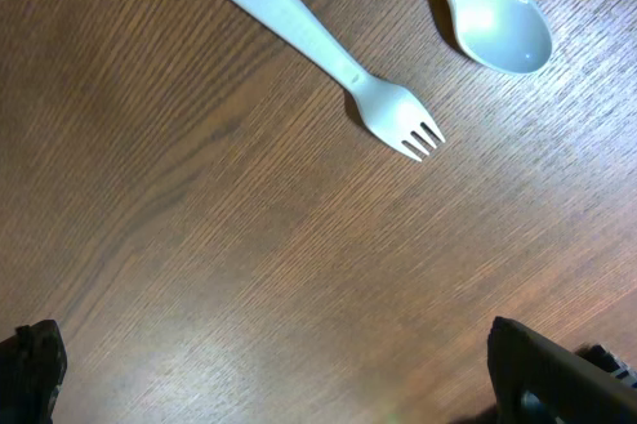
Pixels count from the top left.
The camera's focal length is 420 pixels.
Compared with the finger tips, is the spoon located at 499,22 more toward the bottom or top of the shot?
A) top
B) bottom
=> A)
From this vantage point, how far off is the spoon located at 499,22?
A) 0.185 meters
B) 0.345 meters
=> A)
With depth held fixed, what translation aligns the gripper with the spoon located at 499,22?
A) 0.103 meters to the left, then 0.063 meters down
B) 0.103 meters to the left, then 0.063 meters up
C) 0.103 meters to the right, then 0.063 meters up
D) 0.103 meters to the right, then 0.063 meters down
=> C)
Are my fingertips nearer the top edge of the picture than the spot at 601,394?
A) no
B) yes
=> B)
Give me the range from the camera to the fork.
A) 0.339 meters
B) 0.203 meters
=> B)
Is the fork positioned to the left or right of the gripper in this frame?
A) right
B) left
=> A)
